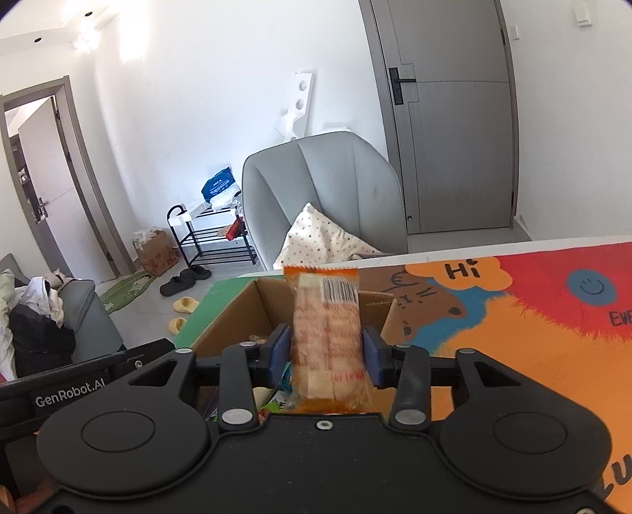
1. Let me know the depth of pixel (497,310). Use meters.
Looks like 0.33 meters.
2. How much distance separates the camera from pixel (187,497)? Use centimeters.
Depth: 3 centimeters.
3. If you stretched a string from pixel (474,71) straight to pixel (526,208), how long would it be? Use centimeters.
Around 90 centimeters, point to point.
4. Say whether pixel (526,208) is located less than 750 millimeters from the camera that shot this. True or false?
False
